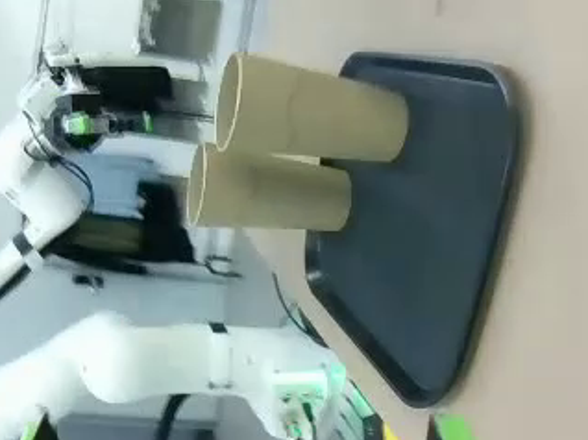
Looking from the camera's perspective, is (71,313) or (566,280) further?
(71,313)

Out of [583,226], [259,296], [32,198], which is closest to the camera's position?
[583,226]

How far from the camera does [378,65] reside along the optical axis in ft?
2.10

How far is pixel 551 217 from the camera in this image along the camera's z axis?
394mm

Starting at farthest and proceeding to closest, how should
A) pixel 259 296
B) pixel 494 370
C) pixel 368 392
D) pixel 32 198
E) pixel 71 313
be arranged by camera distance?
pixel 71 313, pixel 259 296, pixel 32 198, pixel 368 392, pixel 494 370

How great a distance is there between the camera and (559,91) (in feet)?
1.30

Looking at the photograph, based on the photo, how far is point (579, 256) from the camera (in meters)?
0.36

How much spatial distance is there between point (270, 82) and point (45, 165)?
2.022 feet

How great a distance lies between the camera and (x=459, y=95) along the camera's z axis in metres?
0.50

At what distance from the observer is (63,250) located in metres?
3.85

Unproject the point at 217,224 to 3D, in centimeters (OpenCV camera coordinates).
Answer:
(-7.4, 0.4, 65.0)

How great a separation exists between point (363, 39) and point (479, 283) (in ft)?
1.16

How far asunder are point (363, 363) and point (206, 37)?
12.342ft

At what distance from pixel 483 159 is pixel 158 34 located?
383.8 centimetres

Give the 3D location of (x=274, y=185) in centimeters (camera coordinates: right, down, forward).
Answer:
(-1.8, -3.3, 64.5)

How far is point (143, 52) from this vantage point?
400.9 centimetres

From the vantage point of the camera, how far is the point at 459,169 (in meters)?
0.49

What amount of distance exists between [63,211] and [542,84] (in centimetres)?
85.1

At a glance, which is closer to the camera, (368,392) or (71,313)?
(368,392)

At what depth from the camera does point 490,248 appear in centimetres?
43.5

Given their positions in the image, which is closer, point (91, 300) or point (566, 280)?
point (566, 280)

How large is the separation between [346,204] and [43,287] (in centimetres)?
382.6

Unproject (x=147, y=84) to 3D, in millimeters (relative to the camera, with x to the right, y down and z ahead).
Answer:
(-870, -819, 3897)
